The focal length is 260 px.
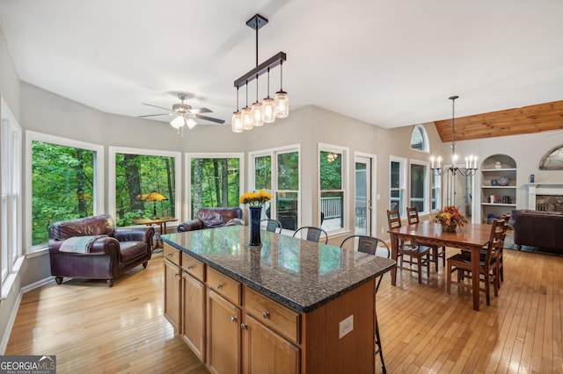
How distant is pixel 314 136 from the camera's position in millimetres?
4328

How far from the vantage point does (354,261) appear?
5.88ft

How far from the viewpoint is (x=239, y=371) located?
1.55m

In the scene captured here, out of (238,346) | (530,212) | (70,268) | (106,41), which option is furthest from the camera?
(530,212)

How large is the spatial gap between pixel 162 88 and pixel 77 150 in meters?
2.09

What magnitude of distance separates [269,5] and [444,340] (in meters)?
3.24

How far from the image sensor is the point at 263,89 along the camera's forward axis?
3699mm

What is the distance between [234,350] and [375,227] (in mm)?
4725

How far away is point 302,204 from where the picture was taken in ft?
14.8

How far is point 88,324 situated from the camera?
265 centimetres

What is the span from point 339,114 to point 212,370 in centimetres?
431

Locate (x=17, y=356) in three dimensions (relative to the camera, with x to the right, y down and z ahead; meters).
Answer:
(-2.15, 1.38, 2.08)

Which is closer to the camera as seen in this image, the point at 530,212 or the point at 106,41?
the point at 106,41

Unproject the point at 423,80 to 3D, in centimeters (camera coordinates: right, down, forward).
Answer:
(186, -140, 334)

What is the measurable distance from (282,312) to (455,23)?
2.67 m

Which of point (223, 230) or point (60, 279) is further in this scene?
point (60, 279)

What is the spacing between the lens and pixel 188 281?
209 cm

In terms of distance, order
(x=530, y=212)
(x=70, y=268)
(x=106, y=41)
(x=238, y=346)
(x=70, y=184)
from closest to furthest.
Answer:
(x=238, y=346), (x=106, y=41), (x=70, y=268), (x=70, y=184), (x=530, y=212)

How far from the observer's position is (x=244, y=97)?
4039 mm

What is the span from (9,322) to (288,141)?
417 cm

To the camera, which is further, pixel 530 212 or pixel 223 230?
pixel 530 212

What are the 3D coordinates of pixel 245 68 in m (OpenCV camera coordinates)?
(-0.42, -1.39, 2.99)

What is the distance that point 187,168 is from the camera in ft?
18.7
